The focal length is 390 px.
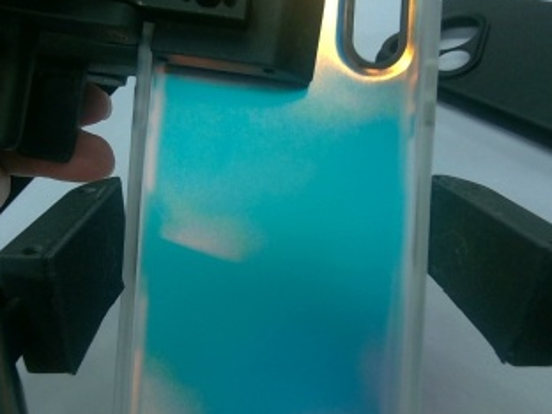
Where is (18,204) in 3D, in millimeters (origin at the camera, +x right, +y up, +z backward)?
(-256, 3, -363)

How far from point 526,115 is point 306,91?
0.143m

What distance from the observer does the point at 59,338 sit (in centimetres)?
6.6

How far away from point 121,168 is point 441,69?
25.1 centimetres

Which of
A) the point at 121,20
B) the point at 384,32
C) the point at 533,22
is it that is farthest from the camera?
the point at 384,32

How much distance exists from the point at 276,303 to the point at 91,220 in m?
0.042

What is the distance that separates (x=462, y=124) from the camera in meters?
0.204

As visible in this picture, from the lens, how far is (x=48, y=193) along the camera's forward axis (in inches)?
13.84

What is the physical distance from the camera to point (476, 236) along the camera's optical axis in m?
0.084

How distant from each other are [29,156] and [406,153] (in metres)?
0.105

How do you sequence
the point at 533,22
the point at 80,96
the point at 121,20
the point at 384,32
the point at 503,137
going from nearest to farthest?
the point at 121,20
the point at 80,96
the point at 503,137
the point at 533,22
the point at 384,32

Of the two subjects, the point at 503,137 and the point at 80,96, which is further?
the point at 503,137

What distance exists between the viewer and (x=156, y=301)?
81mm

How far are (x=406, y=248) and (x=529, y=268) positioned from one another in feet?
0.074

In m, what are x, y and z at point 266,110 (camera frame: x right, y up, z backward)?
(-0.002, 0.022, -0.086)

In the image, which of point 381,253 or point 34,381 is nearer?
point 381,253

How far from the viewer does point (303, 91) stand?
0.087 meters

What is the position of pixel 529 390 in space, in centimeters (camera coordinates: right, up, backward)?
(8.2, -6.0, -13.1)

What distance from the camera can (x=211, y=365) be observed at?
0.080 m

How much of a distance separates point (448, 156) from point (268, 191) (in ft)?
0.466

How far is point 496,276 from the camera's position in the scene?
7.9 cm

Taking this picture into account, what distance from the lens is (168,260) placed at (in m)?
0.083

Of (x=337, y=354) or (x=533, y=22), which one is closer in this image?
(x=337, y=354)
